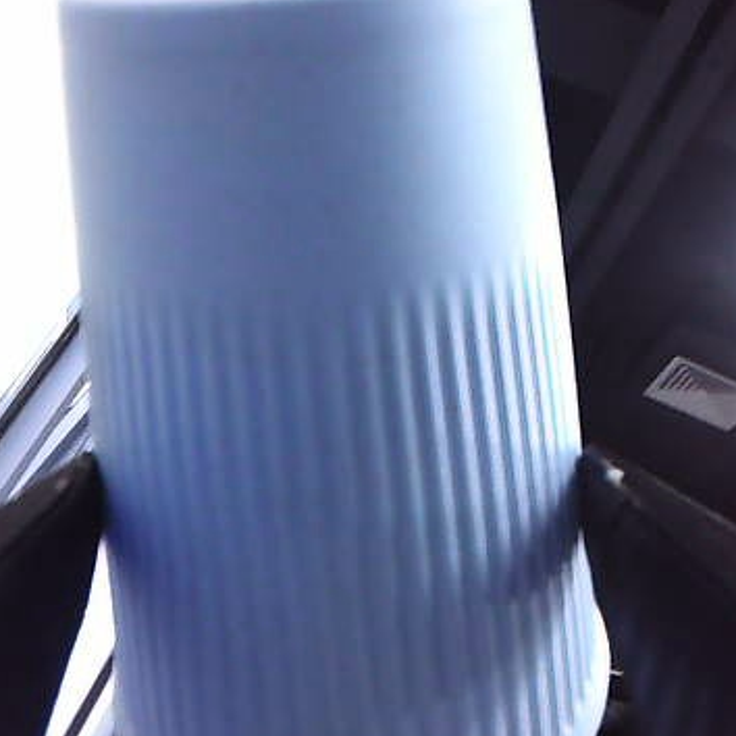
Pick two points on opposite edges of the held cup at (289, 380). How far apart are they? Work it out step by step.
Actual size ≈ 6.2 cm
Endpoints: (90, 399), (571, 355)
Size in the image = √((571 − 90)² + (399 − 355)²) = 483 px
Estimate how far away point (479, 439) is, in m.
0.108
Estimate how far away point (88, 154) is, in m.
0.107
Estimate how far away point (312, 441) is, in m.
0.103
